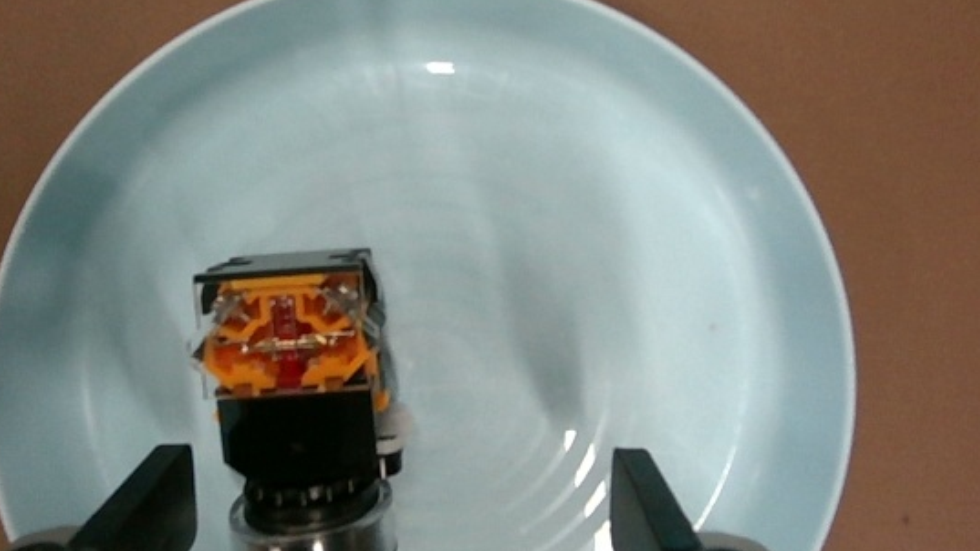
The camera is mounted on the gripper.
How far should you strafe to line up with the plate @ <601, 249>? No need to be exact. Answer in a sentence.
The lateral shift required before the jaws line up with the plate @ <601, 249> is 5 centimeters to the right.
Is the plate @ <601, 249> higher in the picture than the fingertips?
Yes.
